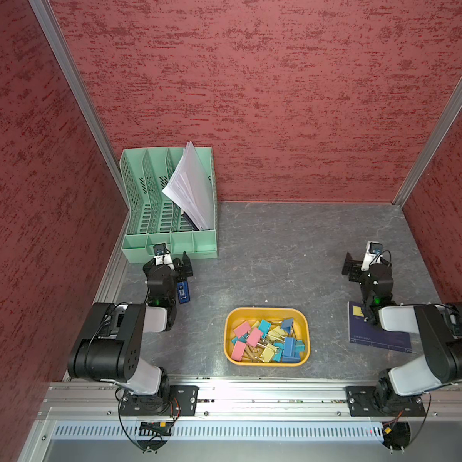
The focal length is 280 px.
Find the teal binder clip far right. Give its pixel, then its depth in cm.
(263, 328), 84.2 cm
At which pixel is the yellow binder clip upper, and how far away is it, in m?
(267, 354), 0.804 m
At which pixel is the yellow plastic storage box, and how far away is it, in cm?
(301, 316), 84.7 cm
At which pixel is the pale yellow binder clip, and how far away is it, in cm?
(276, 334), 84.7 cm
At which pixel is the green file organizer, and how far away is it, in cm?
(154, 220), 111.1 cm
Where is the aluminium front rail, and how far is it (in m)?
(298, 402), 0.766 m
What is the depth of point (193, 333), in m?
0.876
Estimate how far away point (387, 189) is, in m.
1.212
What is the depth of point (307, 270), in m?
1.018
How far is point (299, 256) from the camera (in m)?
1.062
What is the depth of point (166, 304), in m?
0.738
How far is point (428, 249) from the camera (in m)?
1.076
